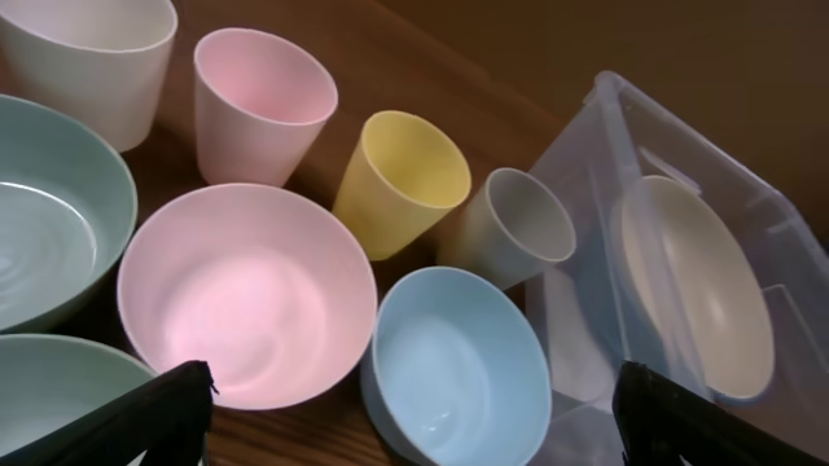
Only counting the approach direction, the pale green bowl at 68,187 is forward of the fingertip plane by 5.5 inches.
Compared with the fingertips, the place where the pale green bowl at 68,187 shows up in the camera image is higher.
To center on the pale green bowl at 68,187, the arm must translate left.
